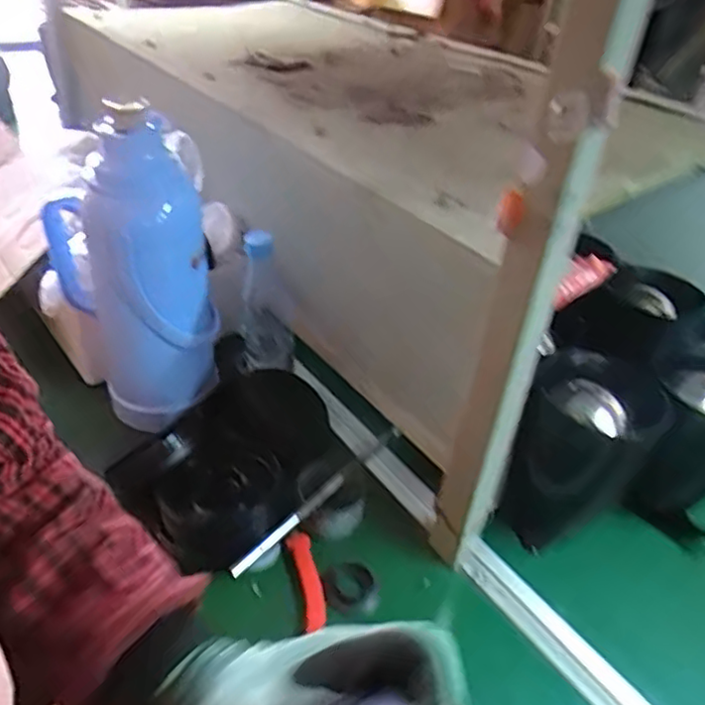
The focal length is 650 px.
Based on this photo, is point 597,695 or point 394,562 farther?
point 394,562

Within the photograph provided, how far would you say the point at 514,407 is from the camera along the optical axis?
56.5cm

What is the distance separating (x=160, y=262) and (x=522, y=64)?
1.384 ft

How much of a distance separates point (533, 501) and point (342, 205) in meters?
0.381

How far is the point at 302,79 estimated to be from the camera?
803mm

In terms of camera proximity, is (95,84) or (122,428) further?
(95,84)

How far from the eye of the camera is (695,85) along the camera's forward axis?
31.39 inches

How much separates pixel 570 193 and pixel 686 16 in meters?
0.361

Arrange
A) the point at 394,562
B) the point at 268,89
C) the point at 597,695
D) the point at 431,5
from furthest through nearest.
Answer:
the point at 431,5 → the point at 268,89 → the point at 394,562 → the point at 597,695

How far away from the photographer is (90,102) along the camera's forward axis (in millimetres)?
1029

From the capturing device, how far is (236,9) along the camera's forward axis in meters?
1.010

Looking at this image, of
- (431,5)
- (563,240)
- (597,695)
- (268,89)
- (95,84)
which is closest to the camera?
(563,240)

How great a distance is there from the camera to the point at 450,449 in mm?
649

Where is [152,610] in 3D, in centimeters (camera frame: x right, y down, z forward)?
(-10.5, 13.5, 34.0)

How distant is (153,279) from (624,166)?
1.543ft

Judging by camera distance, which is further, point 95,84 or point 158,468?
point 95,84

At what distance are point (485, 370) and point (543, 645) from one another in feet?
0.916

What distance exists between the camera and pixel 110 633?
333 millimetres

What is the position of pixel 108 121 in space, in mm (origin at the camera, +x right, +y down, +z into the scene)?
(-225, -213, 599)

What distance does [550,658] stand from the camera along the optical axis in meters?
0.612

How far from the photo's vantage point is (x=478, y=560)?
68.7 cm

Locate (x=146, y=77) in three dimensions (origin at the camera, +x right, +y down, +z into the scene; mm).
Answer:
(-276, -368, 872)

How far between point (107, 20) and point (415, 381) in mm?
749
